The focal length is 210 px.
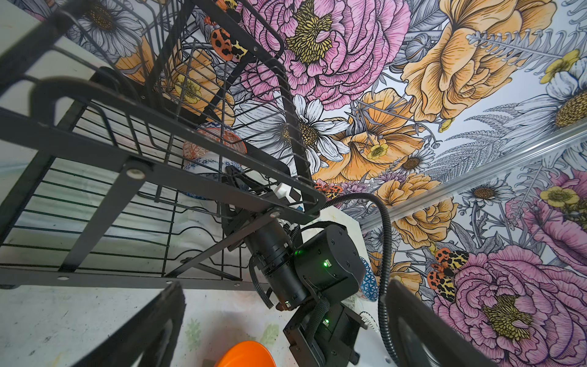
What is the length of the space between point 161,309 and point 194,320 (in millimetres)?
286

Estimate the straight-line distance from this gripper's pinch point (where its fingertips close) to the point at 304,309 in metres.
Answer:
0.201

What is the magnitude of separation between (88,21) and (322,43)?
43.2 cm

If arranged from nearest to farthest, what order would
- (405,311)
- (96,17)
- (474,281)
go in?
(405,311) < (96,17) < (474,281)

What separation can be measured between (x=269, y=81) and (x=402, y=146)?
17.35 inches

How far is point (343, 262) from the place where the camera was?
0.713 ft

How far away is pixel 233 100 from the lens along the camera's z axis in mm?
490

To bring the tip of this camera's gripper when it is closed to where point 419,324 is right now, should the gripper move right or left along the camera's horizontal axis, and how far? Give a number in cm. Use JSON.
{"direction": "right", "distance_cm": 4.9}

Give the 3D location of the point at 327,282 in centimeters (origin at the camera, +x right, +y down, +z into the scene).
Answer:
(4.5, 10.9, 22.8)

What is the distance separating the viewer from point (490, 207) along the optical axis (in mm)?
673

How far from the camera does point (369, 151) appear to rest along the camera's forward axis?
2.079 ft

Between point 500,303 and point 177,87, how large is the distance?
1000mm

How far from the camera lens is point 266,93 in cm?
48.2

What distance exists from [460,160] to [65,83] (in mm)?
898

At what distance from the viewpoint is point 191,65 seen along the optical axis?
0.430 meters

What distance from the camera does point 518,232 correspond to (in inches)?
23.82

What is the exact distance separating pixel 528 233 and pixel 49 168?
3.472 feet

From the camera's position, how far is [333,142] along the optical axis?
0.601 meters

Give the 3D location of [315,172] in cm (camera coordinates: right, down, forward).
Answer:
(9.6, -1.7, 69.1)

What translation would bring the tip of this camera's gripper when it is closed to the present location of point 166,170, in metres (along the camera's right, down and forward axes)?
(-0.066, -0.054, 0.018)

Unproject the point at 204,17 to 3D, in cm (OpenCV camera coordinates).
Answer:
(-15.0, -27.2, 37.4)

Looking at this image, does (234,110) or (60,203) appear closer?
(60,203)

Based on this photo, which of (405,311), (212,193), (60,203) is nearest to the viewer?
(405,311)

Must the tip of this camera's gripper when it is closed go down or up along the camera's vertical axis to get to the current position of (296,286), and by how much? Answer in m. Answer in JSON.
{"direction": "down", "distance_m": 0.076}

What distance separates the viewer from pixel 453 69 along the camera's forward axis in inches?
18.39

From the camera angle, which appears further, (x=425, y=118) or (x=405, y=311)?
(x=425, y=118)

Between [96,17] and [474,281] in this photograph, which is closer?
[96,17]
